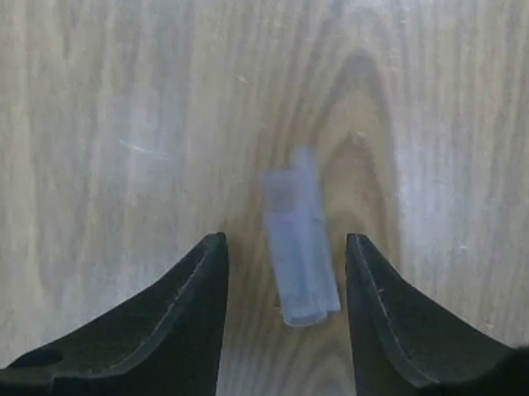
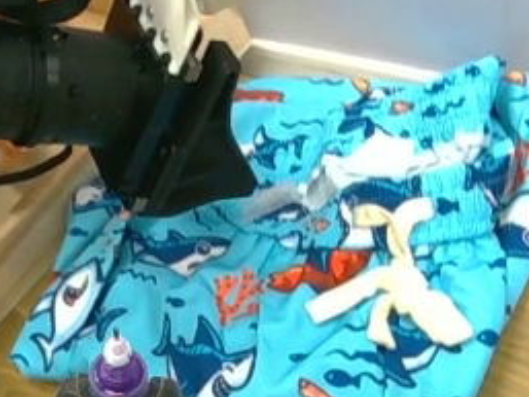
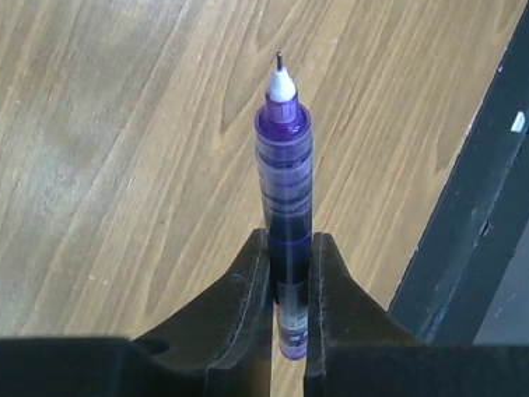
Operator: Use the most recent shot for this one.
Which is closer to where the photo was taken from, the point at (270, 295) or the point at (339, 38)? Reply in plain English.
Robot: Of the two, the point at (270, 295) and the point at (339, 38), the one nearest the camera is the point at (270, 295).
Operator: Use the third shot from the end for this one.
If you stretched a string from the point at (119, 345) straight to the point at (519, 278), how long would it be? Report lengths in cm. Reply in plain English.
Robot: The 3D distance between the point at (119, 345) and the point at (519, 278) comes to 11.2 centimeters.
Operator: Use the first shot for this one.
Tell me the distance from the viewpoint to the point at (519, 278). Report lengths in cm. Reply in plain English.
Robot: The distance between the camera and the point at (519, 278) comes out to 15.2 centimeters.
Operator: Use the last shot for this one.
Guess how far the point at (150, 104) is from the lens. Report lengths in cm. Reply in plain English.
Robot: Looking through the camera, the point at (150, 104) is about 25.0 centimeters away.
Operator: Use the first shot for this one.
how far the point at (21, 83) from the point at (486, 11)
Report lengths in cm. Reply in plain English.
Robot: The direct distance between the point at (21, 83) and the point at (486, 11) works out to 12.0 centimeters.
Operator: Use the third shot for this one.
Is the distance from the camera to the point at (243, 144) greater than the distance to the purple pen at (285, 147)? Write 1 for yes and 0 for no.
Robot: 1
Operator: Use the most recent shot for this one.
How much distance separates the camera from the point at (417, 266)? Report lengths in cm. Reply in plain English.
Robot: The camera sees the point at (417, 266) at a depth of 39.4 centimeters.
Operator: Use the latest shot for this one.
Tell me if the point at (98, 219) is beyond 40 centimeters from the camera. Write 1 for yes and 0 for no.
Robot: 0
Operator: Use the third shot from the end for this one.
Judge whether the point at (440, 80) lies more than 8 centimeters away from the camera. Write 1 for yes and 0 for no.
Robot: 1
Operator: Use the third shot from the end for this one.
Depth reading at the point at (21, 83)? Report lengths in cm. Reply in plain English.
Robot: The estimated depth of the point at (21, 83) from the camera is 15.2 centimeters.
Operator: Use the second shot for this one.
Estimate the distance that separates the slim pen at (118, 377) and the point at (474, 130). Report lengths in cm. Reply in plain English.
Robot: The distance of the slim pen at (118, 377) from the point at (474, 130) is about 40.3 centimeters.
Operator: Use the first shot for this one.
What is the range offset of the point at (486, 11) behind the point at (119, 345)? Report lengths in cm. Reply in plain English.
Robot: The front-to-back separation from the point at (119, 345) back to the point at (486, 11) is 5.7 centimeters.
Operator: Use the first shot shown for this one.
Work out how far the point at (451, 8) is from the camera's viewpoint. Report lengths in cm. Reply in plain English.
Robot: From the lens, the point at (451, 8) is about 14.1 centimeters away.
